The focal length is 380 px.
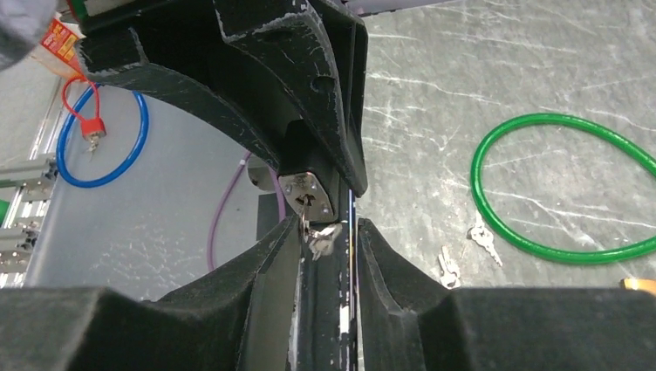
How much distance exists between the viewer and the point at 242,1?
87 mm

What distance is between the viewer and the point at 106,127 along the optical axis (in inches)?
26.13

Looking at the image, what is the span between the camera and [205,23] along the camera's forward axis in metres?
0.113

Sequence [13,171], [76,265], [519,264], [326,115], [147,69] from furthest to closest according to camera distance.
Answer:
[13,171] → [76,265] → [519,264] → [326,115] → [147,69]

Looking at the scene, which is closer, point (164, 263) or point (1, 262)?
point (164, 263)

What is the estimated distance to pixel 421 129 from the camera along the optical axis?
0.517 m

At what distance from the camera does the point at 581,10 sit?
1.717 ft

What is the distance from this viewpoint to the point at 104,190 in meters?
0.615

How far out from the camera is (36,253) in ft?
1.980

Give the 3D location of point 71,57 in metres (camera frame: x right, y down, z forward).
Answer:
(-0.451, -0.226, 0.673)

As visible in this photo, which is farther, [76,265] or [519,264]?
[76,265]

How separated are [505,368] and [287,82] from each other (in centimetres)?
10.6

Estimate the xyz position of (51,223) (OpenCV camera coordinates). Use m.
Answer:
(-0.442, 0.060, 0.619)

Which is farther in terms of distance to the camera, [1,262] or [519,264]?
[1,262]

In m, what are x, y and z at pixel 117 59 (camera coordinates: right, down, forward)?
(-0.055, -0.033, 0.099)

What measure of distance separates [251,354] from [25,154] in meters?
0.830

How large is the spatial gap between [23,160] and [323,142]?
774 millimetres

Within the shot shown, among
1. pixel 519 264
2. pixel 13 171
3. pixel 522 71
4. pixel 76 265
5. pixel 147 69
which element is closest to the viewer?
pixel 147 69

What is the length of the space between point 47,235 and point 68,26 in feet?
1.153

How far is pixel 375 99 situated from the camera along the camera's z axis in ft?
1.818

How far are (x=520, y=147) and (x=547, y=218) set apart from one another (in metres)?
0.096

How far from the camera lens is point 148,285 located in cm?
53.0
